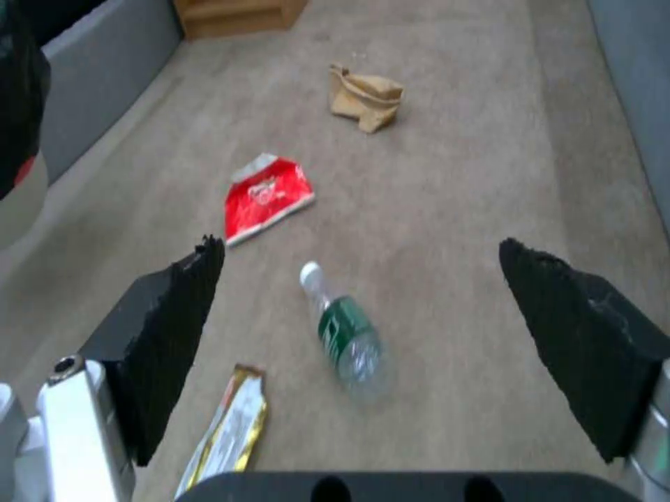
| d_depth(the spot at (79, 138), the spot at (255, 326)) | 37.8 cm |
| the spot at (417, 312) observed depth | 45.6 cm |
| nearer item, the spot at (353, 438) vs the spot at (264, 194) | The spot at (353, 438) |
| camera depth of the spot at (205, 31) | 116.3 cm |
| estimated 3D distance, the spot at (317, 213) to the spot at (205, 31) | 87.6 cm |
